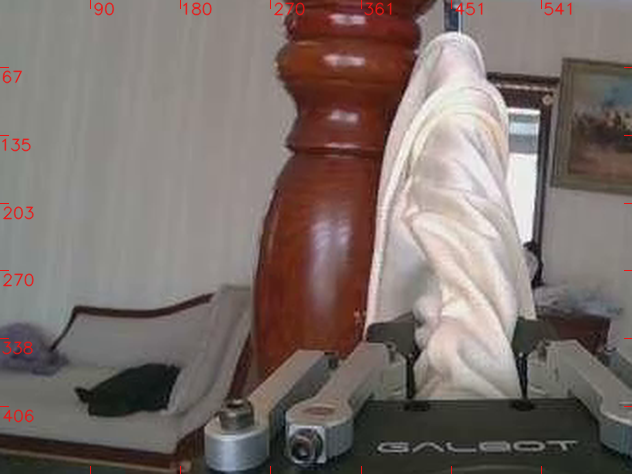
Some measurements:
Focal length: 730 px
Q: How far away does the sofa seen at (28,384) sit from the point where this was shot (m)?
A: 3.08 m
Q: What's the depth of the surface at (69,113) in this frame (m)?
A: 3.64 m
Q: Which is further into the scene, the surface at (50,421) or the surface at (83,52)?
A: the surface at (83,52)
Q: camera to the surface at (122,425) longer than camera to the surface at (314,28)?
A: yes
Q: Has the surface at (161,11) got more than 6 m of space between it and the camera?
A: no
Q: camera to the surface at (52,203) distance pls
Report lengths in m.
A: 3.67 m
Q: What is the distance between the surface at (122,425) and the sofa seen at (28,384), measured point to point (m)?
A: 0.50 m
